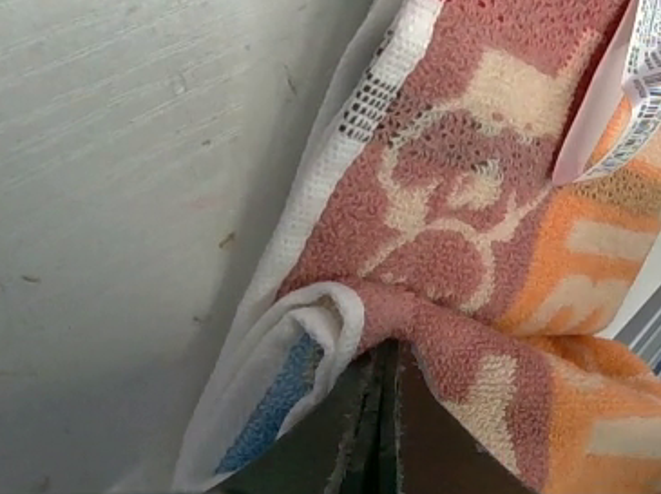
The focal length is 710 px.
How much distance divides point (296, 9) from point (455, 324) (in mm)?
69

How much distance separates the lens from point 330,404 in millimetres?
106

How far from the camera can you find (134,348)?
123mm

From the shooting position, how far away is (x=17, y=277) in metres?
0.10

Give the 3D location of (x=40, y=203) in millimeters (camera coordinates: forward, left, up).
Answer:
(101, 38, 6)

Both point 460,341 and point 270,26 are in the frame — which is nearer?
point 270,26

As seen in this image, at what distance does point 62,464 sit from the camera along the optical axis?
0.407 feet

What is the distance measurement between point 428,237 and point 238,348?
0.137 feet

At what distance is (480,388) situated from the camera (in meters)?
0.14

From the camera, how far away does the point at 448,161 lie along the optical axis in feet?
0.44

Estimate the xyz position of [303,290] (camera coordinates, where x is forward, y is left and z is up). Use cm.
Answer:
(12.6, 0.4, -0.8)

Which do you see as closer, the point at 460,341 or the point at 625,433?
the point at 460,341

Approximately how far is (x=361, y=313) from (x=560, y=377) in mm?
58

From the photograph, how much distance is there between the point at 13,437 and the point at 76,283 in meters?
0.03

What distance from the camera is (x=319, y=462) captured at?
0.279 feet

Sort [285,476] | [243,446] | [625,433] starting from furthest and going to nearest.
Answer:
[625,433]
[243,446]
[285,476]

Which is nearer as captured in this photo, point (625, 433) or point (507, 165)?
point (507, 165)

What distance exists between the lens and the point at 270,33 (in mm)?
113

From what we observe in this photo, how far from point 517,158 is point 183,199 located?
2.68 inches

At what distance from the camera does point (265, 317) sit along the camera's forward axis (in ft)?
0.41

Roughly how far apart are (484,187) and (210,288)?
0.06 meters

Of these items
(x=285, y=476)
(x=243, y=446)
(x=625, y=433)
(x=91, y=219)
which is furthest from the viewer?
(x=625, y=433)

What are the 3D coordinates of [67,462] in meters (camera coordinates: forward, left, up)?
(0.125, 0.043, -0.036)
